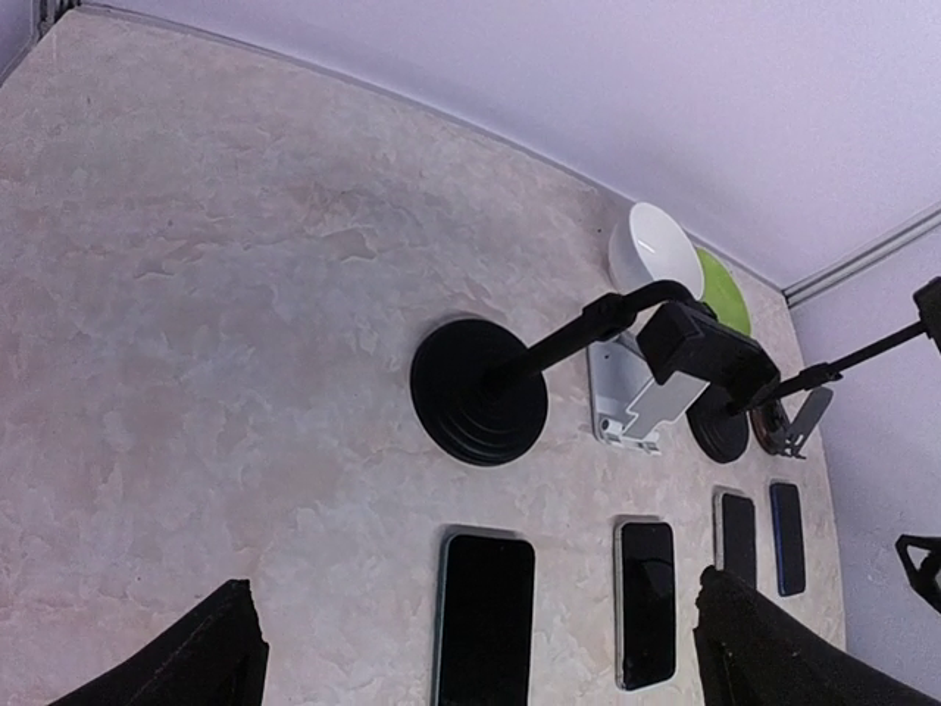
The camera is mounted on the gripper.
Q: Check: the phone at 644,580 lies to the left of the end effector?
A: no
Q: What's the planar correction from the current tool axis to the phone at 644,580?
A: right: 14.6 cm and down: 25.9 cm
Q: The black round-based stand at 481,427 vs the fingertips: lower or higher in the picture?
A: higher
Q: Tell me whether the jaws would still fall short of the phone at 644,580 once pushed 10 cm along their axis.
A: yes
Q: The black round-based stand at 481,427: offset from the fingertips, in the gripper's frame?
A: right: 0.7 cm, down: 11.9 cm and forward: 24.1 cm
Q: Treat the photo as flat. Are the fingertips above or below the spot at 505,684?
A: above
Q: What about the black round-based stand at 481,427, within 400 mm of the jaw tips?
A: yes
